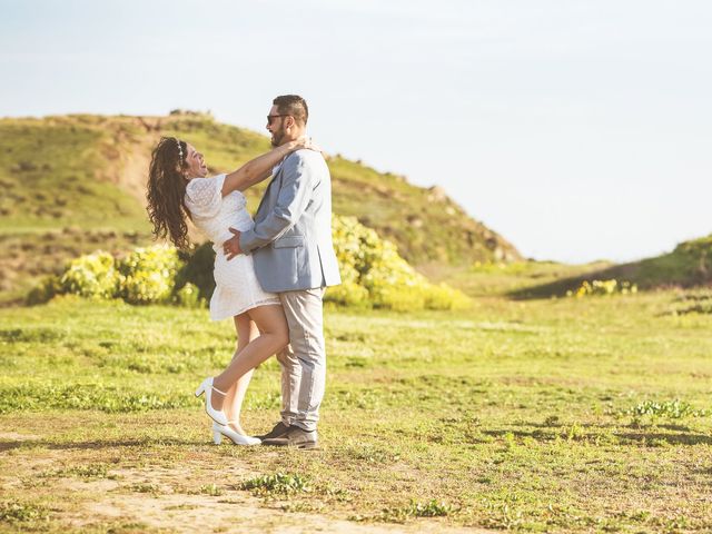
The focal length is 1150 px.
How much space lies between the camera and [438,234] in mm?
51219

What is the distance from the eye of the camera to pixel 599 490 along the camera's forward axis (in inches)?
326

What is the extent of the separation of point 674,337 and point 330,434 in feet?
49.7

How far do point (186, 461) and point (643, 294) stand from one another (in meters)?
27.0

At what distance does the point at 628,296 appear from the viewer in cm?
3353

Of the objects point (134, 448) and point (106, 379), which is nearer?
point (134, 448)

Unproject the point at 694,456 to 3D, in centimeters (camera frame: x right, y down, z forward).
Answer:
(293, 164, 999)

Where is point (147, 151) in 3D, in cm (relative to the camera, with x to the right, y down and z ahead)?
(-938, -518, 5194)

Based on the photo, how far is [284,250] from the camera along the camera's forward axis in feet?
28.6

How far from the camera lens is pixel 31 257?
38.5 meters

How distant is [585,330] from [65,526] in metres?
20.2

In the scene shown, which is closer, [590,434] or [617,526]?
[617,526]

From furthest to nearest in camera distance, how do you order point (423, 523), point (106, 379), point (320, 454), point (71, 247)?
point (71, 247)
point (106, 379)
point (320, 454)
point (423, 523)

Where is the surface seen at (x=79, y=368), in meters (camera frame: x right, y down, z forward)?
(-3.95, 1.45, 16.48)

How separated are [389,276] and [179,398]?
55.4ft

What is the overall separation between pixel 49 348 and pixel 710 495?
12.2 metres

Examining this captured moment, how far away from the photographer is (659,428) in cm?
1169

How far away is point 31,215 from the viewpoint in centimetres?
4462

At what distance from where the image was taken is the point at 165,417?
11.6 m

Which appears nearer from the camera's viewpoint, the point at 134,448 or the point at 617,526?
the point at 617,526

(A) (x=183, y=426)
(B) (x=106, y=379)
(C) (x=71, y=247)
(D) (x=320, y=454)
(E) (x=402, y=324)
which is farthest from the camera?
(C) (x=71, y=247)

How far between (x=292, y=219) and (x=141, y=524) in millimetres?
2799

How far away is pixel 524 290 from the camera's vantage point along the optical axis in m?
36.9
